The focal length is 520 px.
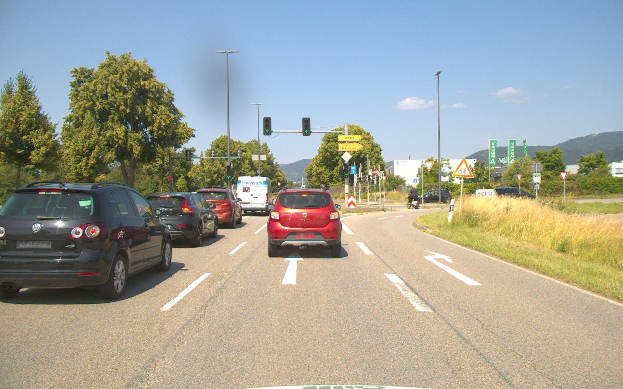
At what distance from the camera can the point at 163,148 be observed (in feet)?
213

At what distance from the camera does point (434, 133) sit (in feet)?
139

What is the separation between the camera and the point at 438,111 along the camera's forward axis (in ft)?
169

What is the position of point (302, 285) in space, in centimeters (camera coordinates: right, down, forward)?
(-23, 145, 845)

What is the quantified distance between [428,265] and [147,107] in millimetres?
54004

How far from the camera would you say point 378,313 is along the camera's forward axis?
21.7ft

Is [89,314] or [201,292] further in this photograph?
[201,292]

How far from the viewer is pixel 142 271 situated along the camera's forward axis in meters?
8.55

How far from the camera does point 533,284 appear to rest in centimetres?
872

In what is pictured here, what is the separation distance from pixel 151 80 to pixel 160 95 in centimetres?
249

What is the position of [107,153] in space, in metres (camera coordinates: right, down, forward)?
(-20.73, -3.58, 51.96)

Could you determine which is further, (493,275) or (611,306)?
(493,275)

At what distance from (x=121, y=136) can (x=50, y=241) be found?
52.6 m

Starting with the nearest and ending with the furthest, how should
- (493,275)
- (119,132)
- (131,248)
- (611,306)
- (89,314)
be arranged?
(89,314) < (611,306) < (131,248) < (493,275) < (119,132)

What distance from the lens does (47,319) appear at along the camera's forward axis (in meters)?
6.22

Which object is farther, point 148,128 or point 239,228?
point 148,128

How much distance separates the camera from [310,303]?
7.23 m

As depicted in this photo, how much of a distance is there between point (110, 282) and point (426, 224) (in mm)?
15556

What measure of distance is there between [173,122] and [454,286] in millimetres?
59296

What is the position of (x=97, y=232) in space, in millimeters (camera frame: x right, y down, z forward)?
(-2903, 519, 6945)

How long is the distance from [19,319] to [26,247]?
103 centimetres

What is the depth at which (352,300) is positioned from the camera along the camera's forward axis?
731 cm

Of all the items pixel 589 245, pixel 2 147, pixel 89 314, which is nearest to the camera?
pixel 89 314
